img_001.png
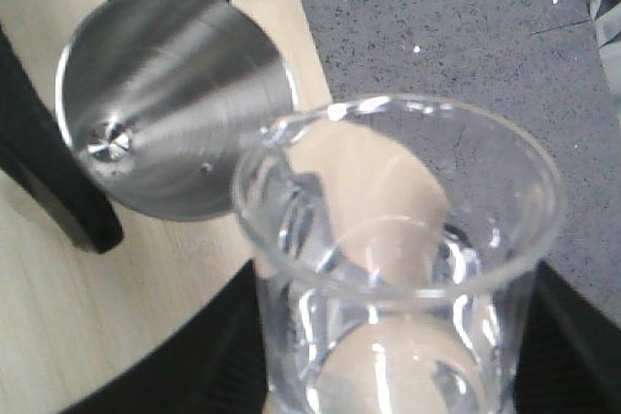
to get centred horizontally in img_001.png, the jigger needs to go right.
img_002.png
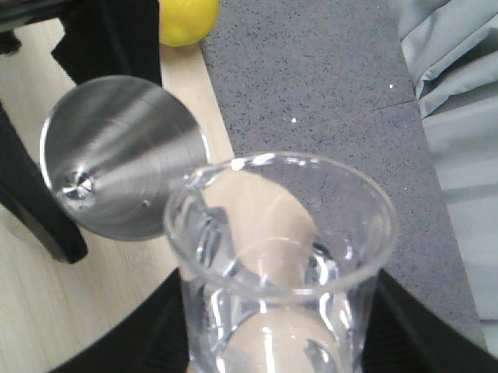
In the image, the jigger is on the left.
